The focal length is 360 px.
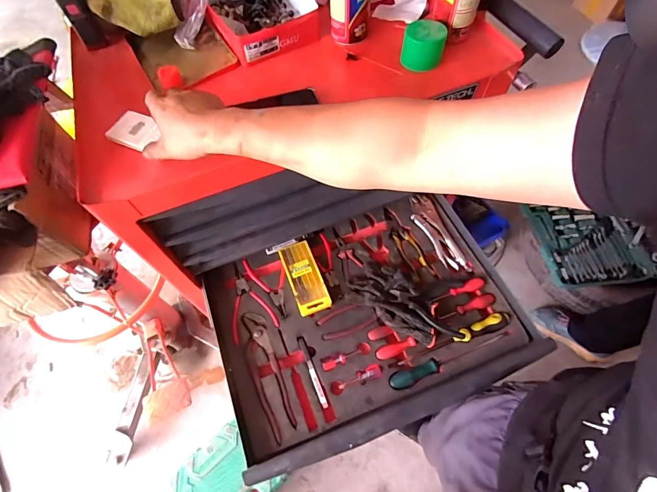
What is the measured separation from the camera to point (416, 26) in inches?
21.15

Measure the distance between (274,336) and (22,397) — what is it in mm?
1245

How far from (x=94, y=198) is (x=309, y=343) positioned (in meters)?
0.454

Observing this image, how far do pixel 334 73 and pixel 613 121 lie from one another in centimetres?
45.6

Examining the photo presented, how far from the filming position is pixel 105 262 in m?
0.876

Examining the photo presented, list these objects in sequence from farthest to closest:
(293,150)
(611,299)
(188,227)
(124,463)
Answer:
1. (611,299)
2. (124,463)
3. (188,227)
4. (293,150)

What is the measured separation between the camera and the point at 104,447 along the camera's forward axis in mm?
1227

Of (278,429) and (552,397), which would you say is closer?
(552,397)

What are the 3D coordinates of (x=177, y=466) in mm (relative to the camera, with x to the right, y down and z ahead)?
(-500, 724, 1181)

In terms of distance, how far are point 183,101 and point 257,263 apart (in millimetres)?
437

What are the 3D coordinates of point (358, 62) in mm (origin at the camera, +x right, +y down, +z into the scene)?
(48, -303, 580)

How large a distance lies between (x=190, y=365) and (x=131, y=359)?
0.809 ft

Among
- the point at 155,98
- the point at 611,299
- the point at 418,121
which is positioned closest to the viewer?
the point at 418,121

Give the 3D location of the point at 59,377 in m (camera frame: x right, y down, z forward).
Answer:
(-1.018, 0.498, 1.318)

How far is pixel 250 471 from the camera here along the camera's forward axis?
0.593 meters

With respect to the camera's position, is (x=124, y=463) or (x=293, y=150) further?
(x=124, y=463)

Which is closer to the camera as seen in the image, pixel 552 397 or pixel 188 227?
pixel 552 397

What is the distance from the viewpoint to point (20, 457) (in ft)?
4.005

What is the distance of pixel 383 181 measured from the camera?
0.371m

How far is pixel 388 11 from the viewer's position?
0.631 m

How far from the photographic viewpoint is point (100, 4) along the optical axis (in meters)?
0.556

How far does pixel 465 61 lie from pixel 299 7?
0.316 meters

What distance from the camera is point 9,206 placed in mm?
423
